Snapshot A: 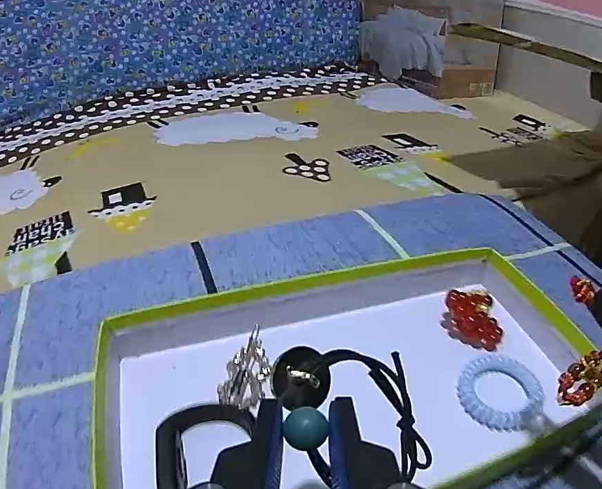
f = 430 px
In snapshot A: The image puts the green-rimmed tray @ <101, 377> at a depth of 0.21 meters.
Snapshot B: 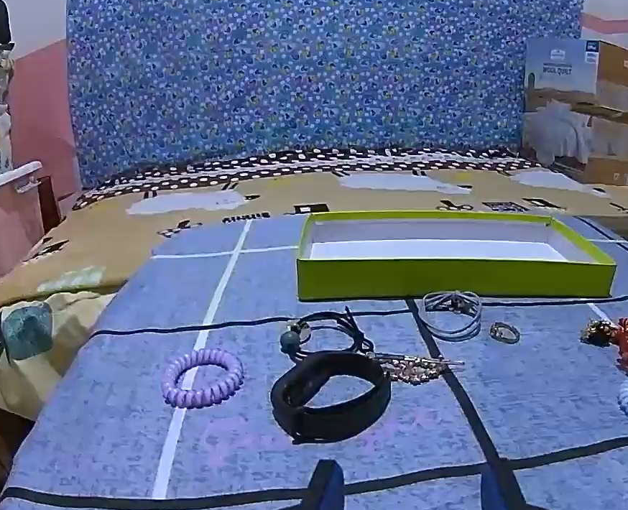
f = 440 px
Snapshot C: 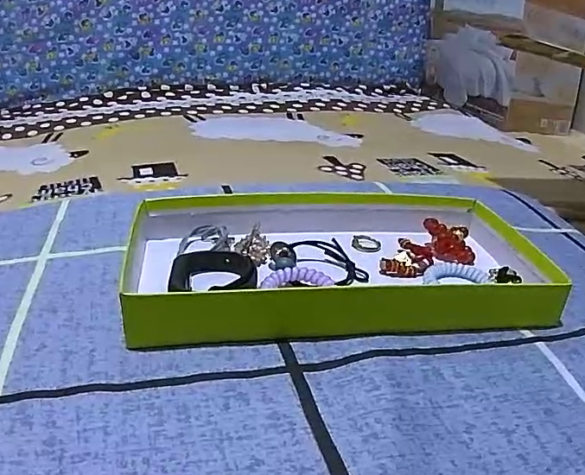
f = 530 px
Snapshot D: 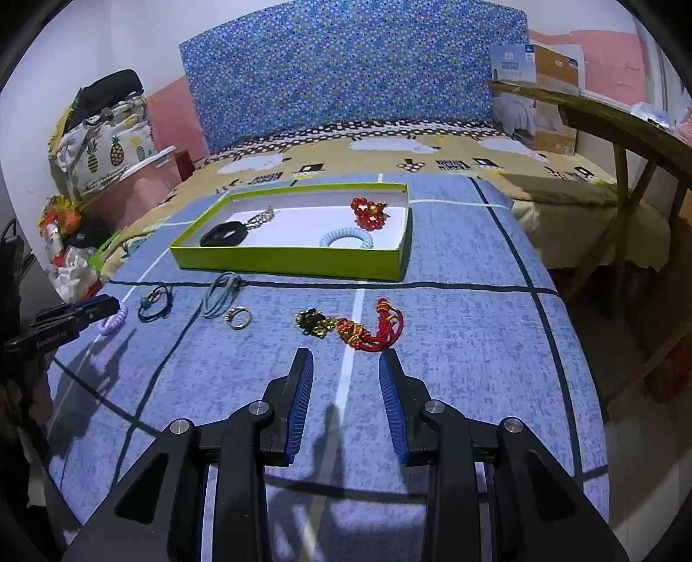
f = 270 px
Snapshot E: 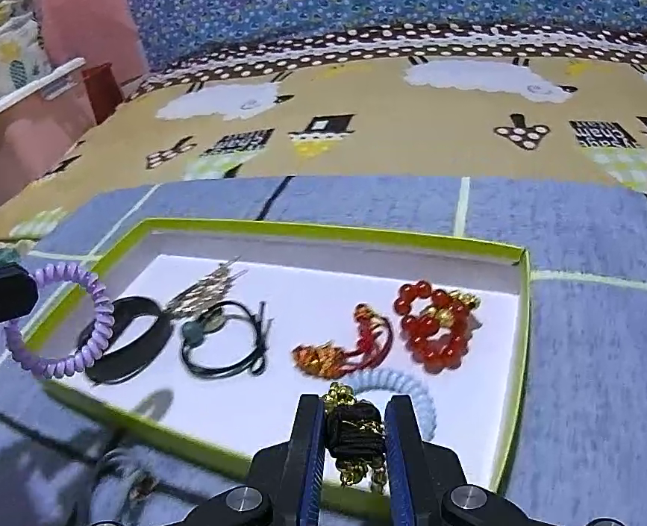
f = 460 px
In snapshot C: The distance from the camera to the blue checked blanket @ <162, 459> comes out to 0.20 meters.
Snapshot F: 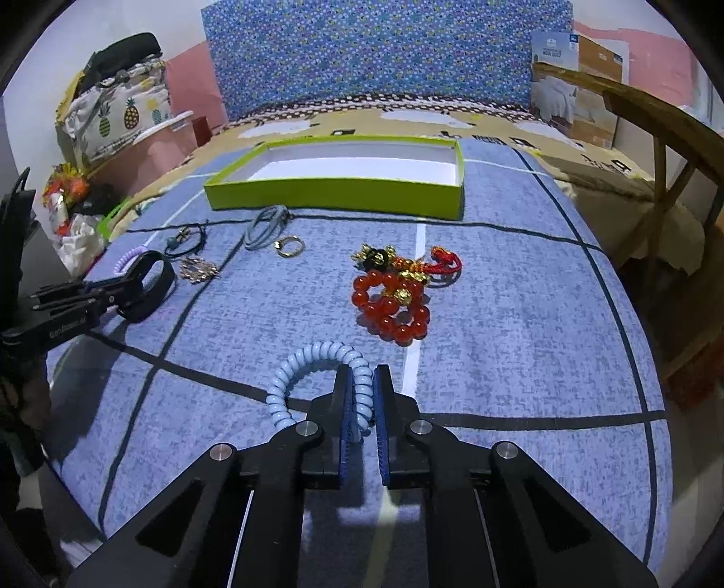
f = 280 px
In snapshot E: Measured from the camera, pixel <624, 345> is 0.20 meters away.
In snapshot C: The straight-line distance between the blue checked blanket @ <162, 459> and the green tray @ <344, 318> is 0.13 meters.
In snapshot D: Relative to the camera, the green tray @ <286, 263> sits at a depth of 0.25 meters.
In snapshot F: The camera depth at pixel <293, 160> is 0.37 meters.
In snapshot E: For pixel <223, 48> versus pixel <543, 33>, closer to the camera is pixel <543, 33>.
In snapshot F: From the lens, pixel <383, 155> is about 0.33 meters away.
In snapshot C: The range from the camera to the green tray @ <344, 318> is 0.29 meters.
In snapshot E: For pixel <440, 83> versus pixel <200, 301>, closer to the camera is pixel <200, 301>.
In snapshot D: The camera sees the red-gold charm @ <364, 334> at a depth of 0.19 meters.
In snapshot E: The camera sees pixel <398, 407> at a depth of 0.11 meters.
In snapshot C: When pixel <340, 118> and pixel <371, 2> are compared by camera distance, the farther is pixel <371, 2>.
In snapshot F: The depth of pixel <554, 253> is 0.19 meters.
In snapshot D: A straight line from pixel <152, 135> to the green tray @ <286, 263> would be 1.29 meters long.
